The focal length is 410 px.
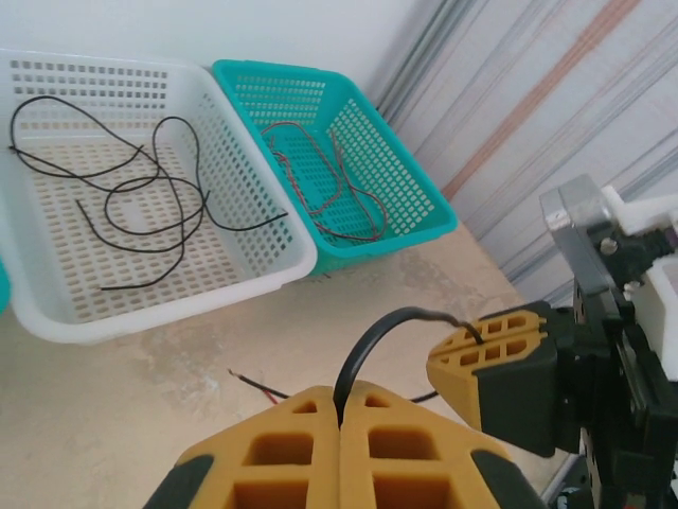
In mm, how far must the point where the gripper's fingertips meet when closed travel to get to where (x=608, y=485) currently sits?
148

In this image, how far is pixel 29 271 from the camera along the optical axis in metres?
0.319

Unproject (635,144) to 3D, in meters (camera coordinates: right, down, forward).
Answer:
(0.470, -0.167, 0.639)

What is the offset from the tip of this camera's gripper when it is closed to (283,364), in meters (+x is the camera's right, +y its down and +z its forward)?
(-0.059, 0.092, 0.370)

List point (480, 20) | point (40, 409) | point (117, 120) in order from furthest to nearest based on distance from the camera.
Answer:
point (480, 20) → point (117, 120) → point (40, 409)

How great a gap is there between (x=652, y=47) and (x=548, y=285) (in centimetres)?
41.1

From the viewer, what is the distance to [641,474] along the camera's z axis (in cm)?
15.8

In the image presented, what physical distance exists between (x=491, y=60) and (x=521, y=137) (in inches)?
6.11

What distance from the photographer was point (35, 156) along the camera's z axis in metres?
0.468

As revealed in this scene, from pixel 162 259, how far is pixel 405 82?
2.202 feet

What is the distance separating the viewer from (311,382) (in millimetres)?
466

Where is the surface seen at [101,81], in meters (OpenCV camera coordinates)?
(-0.280, -0.204, 0.490)

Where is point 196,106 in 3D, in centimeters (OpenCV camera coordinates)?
(-18.6, -19.5, 55.2)

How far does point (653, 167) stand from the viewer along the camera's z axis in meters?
0.629

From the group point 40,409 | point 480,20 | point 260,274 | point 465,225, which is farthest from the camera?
point 465,225

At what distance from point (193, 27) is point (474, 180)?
58.3cm

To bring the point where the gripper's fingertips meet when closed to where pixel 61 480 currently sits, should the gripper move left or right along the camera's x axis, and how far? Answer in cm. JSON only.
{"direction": "left", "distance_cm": 21.5}

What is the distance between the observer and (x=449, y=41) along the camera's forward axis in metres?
0.818

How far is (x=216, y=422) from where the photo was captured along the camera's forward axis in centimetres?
39.6

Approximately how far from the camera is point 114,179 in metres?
0.498

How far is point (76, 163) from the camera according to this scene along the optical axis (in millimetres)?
487

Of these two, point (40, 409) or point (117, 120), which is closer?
point (40, 409)

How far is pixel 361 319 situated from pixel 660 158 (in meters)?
0.518

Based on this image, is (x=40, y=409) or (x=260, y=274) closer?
(x=40, y=409)

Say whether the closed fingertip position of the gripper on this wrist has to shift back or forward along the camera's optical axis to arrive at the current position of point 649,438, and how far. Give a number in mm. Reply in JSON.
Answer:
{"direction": "forward", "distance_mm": 57}

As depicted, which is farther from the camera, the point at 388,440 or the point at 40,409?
the point at 40,409

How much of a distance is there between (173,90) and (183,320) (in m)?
0.311
